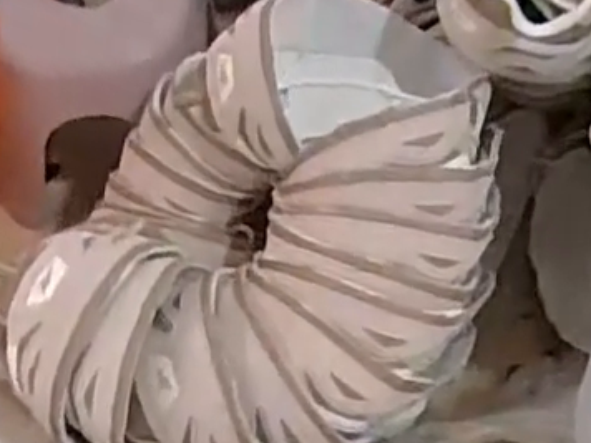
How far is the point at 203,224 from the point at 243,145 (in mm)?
88

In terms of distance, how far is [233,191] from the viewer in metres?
0.784

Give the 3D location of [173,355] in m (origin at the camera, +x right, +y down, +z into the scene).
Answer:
(-0.084, 0.092, 0.652)

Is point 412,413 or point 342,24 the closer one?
point 412,413

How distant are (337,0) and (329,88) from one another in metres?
0.074

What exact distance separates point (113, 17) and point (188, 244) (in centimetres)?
32.3

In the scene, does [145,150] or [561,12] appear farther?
[145,150]

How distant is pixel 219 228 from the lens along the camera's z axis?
80.4 centimetres

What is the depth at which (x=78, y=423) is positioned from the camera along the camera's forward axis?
63.3 centimetres

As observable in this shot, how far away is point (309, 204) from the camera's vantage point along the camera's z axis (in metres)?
0.713

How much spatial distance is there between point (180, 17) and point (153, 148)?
238 mm

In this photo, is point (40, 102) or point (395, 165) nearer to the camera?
point (395, 165)

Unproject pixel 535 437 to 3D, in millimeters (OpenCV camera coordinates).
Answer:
(176, 158, 702)

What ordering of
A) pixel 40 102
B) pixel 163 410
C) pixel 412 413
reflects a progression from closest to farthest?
pixel 163 410
pixel 412 413
pixel 40 102

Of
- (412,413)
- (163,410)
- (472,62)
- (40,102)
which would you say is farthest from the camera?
(40,102)

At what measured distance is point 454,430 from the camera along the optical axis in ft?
2.357

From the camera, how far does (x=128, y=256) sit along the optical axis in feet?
2.198

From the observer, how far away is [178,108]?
2.668 feet

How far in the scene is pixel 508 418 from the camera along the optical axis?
70.9 cm

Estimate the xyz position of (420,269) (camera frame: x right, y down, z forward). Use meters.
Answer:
(0.086, 0.033, 0.661)

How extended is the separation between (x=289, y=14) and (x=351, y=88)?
0.083 meters

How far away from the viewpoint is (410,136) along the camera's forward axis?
697 millimetres

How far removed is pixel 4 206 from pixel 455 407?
486 mm
